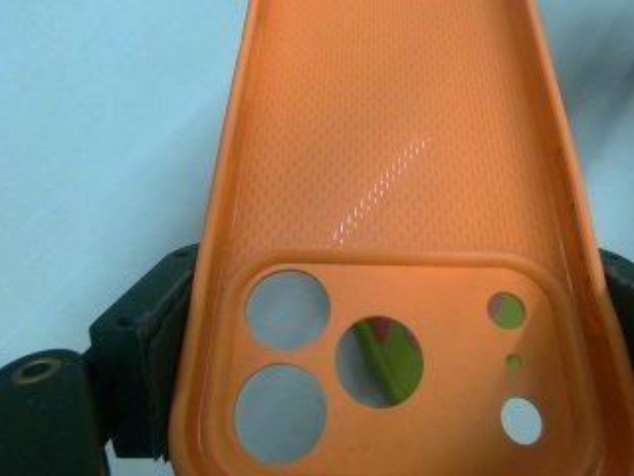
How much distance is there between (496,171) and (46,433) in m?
0.09

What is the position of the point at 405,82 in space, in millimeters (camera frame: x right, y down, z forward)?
(21, -37, 102)

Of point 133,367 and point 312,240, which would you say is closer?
point 133,367

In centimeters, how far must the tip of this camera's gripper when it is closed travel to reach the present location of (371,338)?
5.8

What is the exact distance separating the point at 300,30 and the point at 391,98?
3.2cm

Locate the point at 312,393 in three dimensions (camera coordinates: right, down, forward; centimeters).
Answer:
(-0.2, 6.0, 16.5)

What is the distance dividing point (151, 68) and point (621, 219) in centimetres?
24.3

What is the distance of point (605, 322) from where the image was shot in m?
0.07

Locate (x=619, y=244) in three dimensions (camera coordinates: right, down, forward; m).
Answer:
(0.138, 0.003, 0.185)

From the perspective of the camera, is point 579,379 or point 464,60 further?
point 464,60

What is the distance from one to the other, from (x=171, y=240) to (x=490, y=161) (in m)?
0.14

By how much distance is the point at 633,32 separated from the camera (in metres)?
0.23

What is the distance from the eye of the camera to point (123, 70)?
22.7cm

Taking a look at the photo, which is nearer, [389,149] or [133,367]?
[133,367]

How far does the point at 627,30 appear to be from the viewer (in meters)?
0.23

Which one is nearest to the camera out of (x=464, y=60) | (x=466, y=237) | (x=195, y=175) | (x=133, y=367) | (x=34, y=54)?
(x=133, y=367)

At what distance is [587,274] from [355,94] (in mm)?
63

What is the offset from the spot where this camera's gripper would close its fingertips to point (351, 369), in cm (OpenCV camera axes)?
(-0.5, 4.4, 5.5)

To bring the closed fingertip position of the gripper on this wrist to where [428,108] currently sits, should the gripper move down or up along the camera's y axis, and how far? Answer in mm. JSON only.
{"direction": "up", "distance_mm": 38}

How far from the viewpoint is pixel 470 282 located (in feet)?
0.26

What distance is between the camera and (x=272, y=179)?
9.1cm

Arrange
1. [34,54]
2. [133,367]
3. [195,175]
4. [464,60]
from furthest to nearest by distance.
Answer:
[34,54] > [195,175] > [464,60] > [133,367]

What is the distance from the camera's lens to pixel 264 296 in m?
0.18

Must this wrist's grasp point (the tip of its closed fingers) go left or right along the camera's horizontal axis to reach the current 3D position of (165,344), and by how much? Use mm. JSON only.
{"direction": "left", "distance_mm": 42}

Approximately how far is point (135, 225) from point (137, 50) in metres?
0.10

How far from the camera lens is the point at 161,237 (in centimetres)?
19.1

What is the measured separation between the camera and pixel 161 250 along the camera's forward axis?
18.9cm
